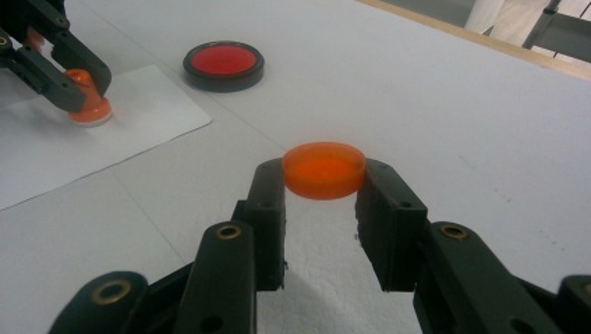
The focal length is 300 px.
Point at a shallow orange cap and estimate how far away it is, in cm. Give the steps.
Pixel: (92, 114)
Endpoints: (87, 71), (90, 126)
Size in the image = √((90 − 87)² + (126 − 71)²) = 55 px
Actual size ≈ 3.7 cm
Distance from the camera = focal length × actual size / size in the image = 300 × 3.7 / 55 = 20.2 cm
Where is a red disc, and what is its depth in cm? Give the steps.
Pixel: (222, 59)
Endpoints: (191, 59), (255, 59)
Size in the image = 255 − 191 = 64 px
Actual size ≈ 5.5 cm
Distance from the camera = focal length × actual size / size in the image = 300 × 5.5 / 64 = 25.8 cm
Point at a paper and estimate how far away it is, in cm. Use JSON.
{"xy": [55, 150], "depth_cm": 19.0}
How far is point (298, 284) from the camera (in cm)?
14.1
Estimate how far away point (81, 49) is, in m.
0.21
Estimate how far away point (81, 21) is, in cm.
32.7
